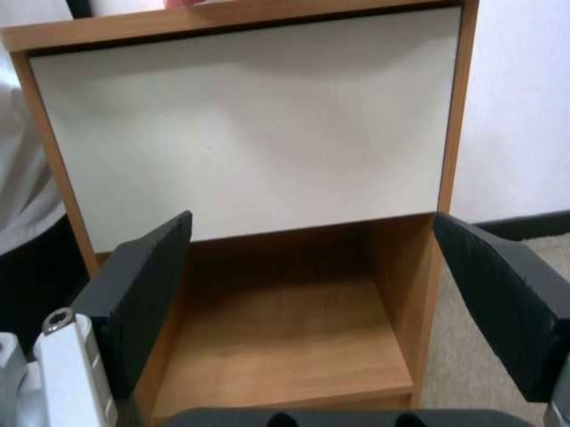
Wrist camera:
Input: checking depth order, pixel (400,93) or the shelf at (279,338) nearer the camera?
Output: pixel (400,93)
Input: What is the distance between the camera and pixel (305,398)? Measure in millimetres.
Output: ~421 millimetres
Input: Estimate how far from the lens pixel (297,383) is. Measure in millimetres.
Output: ~436 millimetres
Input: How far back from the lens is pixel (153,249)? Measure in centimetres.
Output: ~9.6 centimetres
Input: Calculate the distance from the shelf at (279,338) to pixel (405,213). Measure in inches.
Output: ~11.2 inches
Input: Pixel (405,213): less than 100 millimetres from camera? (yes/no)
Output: no
